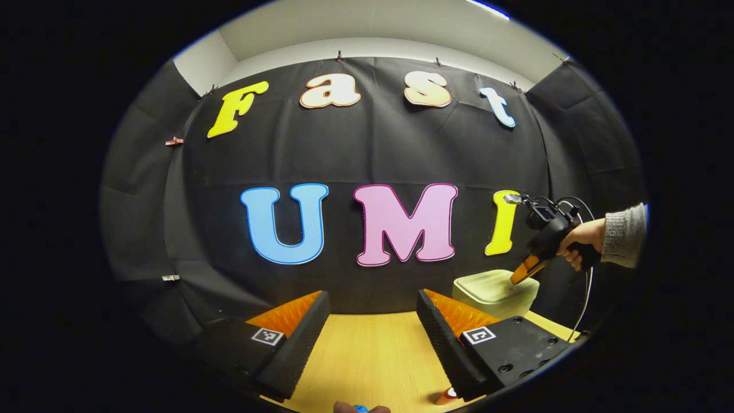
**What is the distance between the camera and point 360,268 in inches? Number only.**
23.8

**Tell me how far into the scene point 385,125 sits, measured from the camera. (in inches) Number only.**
21.8

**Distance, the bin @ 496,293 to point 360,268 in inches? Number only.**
17.2

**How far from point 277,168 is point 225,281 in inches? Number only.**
22.6

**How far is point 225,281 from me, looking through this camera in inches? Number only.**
21.3

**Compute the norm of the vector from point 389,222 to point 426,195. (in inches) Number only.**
6.2

